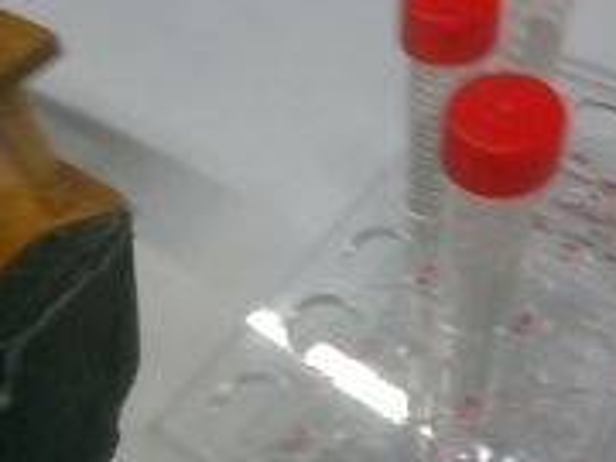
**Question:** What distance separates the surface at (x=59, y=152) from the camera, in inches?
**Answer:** The depth is 12.6 inches.

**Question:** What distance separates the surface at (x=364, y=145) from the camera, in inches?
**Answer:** The depth is 12.0 inches.

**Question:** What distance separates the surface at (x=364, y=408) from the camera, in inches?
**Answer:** The depth is 6.0 inches.

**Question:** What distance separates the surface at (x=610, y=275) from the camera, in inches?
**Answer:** The depth is 6.6 inches.

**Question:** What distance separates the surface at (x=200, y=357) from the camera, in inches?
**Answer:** The depth is 9.7 inches.

